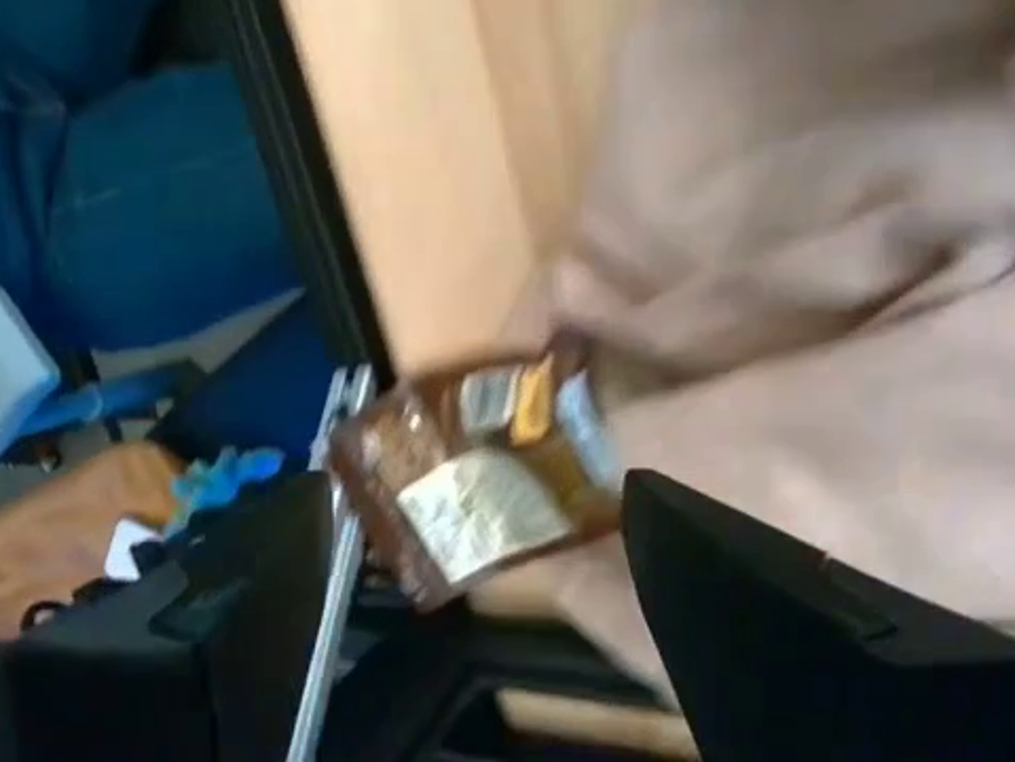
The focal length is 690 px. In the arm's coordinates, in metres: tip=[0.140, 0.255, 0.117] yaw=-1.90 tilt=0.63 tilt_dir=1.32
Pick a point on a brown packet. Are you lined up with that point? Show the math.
Brown packet: at (478, 477)
Spot straight below the gripper: (681, 340)
Offset right in the image: about -0.067 m
Offset up in the image: about -0.070 m
Image right, in the arm's axes = (cos(yaw), sin(yaw)) = (cos(-1.90), sin(-1.90)) = (-0.323, -0.946)
Image up, in the arm's axes = (-sin(yaw), cos(yaw)) = (0.946, -0.323)
Move = offset right * image right + offset up * image up = -0.067 * (-0.323, -0.946) + (-0.070) * (0.946, -0.323) = (-0.045, 0.086) m
Goal = tip + move = (0.140, 0.255) + (-0.045, 0.086) = (0.095, 0.341) m
Length of the move = sqrt((-0.045)^2 + 0.086^2) = 0.097 m
Lined up (within 0.02 m)? 0.097 >= 0.02, so no
